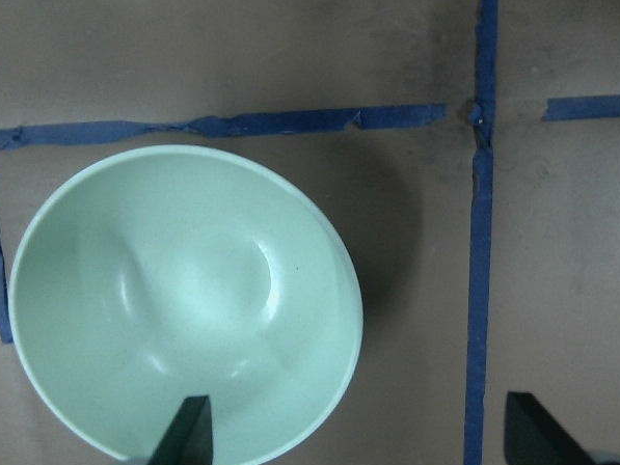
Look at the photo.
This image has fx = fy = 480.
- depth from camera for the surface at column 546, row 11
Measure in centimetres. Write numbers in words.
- twenty centimetres
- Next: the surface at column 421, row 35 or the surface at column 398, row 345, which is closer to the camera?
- the surface at column 421, row 35
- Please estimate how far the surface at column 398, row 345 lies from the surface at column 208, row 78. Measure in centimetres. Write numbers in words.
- sixteen centimetres
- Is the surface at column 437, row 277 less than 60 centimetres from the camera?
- yes
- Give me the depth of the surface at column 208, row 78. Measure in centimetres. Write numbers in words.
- twenty-one centimetres
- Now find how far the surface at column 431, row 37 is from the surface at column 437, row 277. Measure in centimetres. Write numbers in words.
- eleven centimetres
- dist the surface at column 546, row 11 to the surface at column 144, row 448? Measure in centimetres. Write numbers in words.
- twenty-five centimetres
